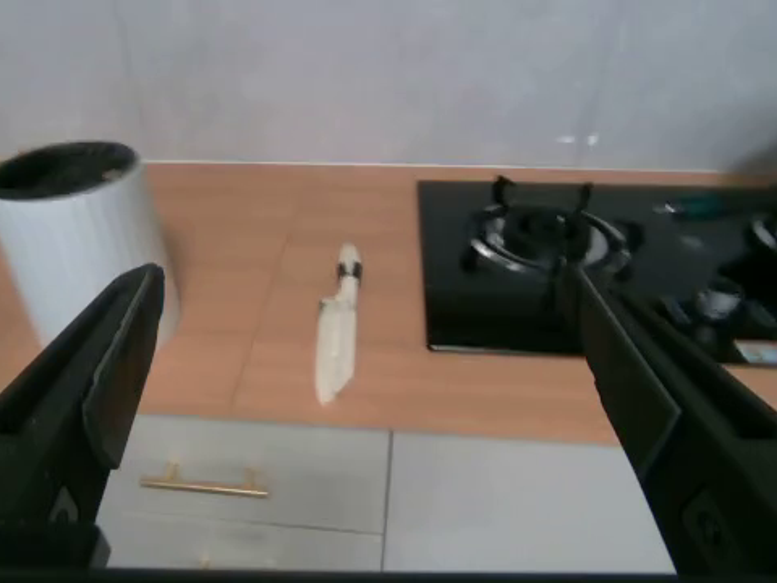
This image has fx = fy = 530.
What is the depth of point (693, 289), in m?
0.625
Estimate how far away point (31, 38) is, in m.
0.887
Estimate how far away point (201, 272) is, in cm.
67.9
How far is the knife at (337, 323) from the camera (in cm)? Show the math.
Actual size ≈ 4.2 cm
Opposite edges: (317, 322), (356, 325)
Size in the image = sqrt((356 - 317)^2 + (325 - 322)^2) = 39 px
Distance = focal length * actual size / size in the image = 530 * 4.2 / 39 = 57.1 cm
